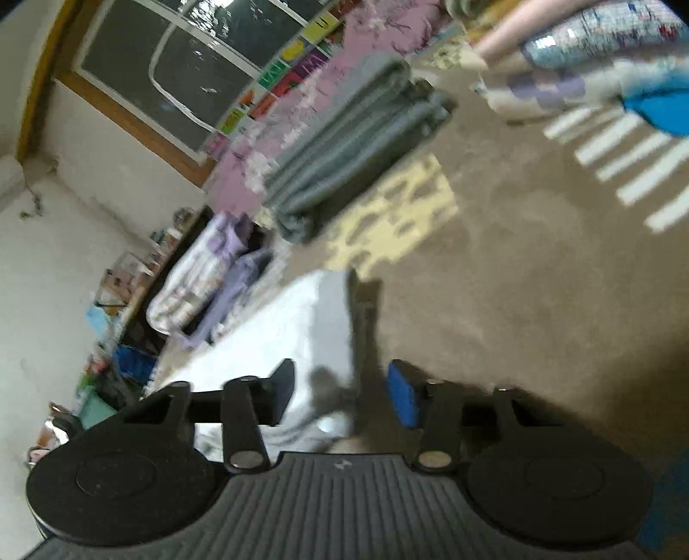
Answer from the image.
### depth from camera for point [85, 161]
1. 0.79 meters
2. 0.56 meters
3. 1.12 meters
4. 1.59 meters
4. 1.59 meters

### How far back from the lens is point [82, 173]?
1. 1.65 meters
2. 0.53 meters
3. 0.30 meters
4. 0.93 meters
1. 1.65 meters

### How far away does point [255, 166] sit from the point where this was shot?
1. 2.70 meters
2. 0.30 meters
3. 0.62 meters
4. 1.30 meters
4. 1.30 meters

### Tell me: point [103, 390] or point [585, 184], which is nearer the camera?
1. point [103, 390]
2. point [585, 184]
2. point [585, 184]

